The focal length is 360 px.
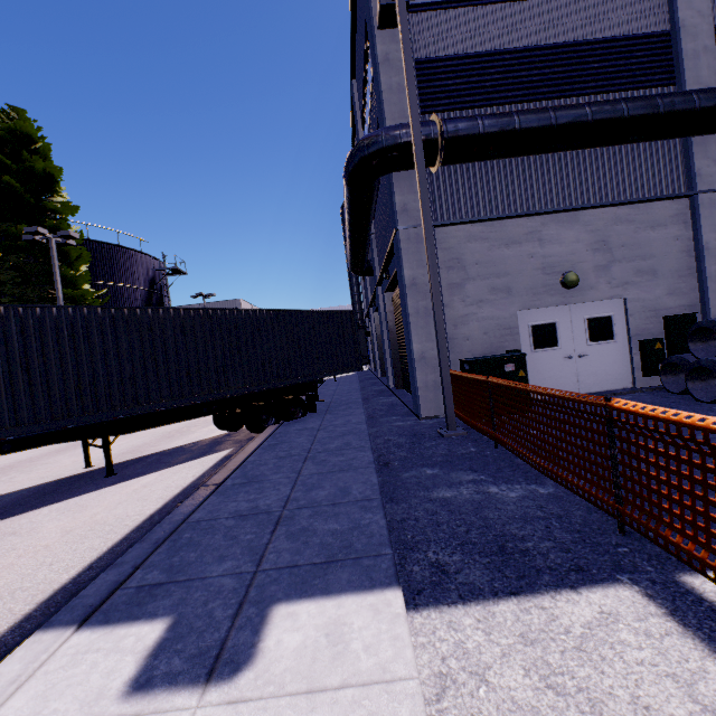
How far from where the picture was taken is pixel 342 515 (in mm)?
4141

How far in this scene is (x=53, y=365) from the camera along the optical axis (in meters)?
6.99

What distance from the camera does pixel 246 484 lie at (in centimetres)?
561

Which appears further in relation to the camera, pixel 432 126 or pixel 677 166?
pixel 677 166

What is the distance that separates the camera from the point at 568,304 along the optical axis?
983 centimetres

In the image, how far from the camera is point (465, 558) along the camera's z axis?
3.27 metres

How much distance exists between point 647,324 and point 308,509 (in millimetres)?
10413

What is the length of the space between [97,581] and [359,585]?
98.7 inches

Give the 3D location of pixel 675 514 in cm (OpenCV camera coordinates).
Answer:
(245, 120, 276)

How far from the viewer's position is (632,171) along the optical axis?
970cm

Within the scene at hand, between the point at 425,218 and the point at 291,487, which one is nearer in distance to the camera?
the point at 291,487

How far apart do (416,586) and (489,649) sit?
77 centimetres

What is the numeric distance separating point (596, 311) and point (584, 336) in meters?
0.75

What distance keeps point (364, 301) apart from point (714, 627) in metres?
31.9

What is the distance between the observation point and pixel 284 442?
27.0 ft

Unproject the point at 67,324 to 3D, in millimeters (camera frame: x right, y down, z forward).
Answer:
(-5835, -663, 7195)

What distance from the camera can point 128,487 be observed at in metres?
7.16

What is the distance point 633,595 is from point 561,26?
13193 mm

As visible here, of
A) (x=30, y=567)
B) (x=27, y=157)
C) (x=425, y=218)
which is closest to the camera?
(x=30, y=567)

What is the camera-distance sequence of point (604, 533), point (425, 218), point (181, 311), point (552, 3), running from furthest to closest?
point (552, 3) > point (181, 311) > point (425, 218) > point (604, 533)

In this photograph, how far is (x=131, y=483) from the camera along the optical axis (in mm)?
7363

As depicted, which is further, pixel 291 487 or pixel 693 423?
pixel 291 487

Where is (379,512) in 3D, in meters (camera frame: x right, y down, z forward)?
(0.25, 1.77, 4.08)
